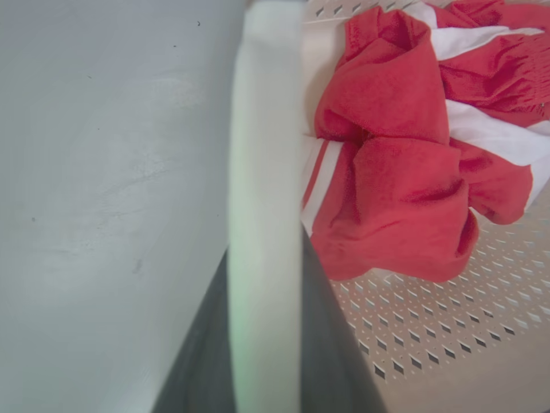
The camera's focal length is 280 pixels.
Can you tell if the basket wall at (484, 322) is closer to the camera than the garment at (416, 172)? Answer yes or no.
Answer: No
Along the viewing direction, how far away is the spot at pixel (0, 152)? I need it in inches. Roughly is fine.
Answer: Roughly 8 inches from the viewpoint.
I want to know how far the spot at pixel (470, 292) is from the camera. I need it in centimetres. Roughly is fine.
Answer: That's 22 centimetres.
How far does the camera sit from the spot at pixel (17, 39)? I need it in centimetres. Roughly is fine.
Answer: The depth is 18 centimetres.
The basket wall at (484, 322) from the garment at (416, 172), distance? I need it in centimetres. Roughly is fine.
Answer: Best guess: 14 centimetres.
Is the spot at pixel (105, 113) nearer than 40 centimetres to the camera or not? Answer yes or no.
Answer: Yes
